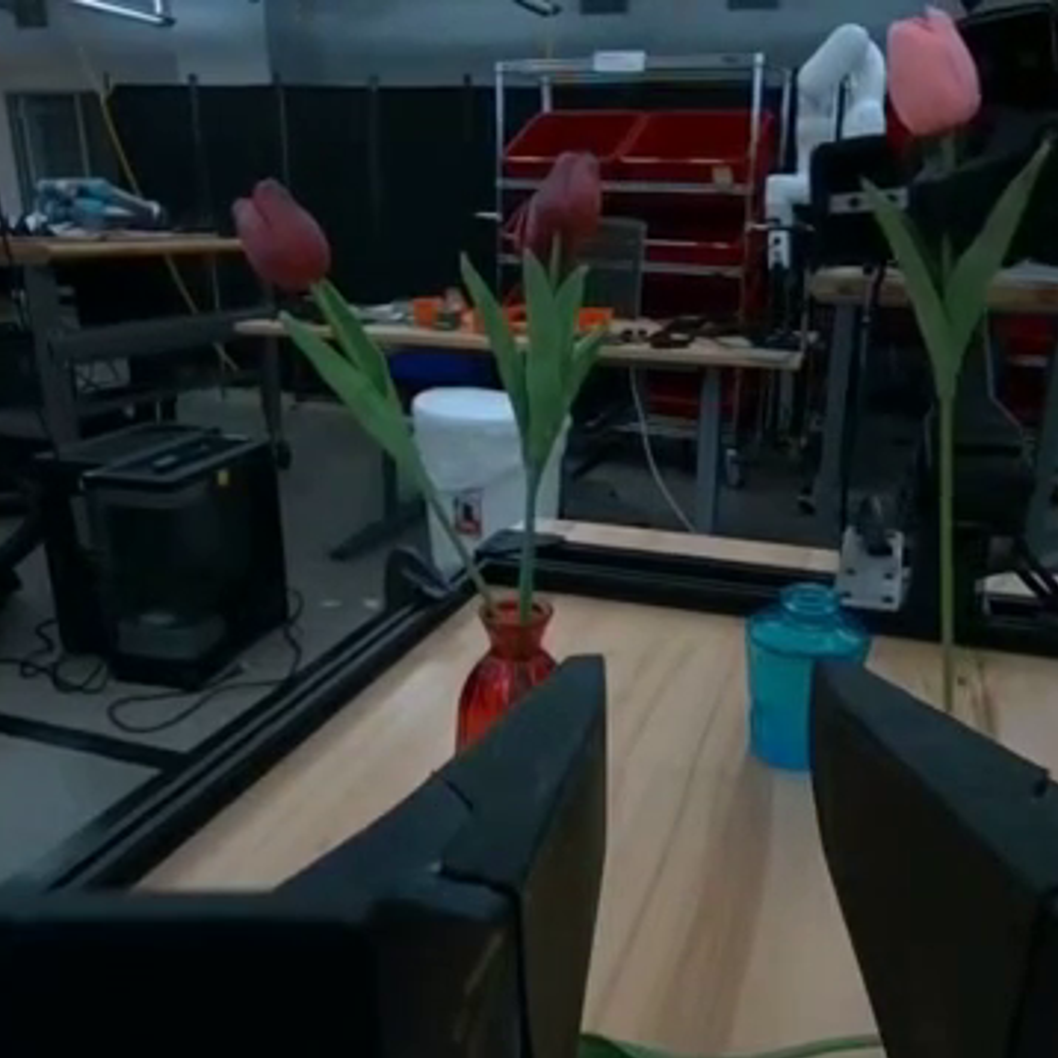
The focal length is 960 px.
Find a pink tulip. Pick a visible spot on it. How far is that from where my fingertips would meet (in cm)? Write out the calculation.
Where the fingertips would meet: pixel (721, 707), depth ~ 11.0 cm
Pink tulip: pixel (932, 63), depth ~ 40.5 cm
Ahead = object depth - fingertip depth = 40.5 - 11.0 = 29.5 cm
Right of the fingertips ~ 11.8 cm
Down from the fingertips ~ -22.2 cm
Straight-line distance = sqrt(ahead**2 + right**2 + down**2) = sqrt(29.5**2 + 11.8**2 + (-22.2)**2) = 38.8 cm
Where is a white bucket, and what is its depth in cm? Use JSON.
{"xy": [465, 415], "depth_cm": 260.3}
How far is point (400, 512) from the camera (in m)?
3.468
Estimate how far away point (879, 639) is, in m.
0.714
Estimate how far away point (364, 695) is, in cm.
61.0
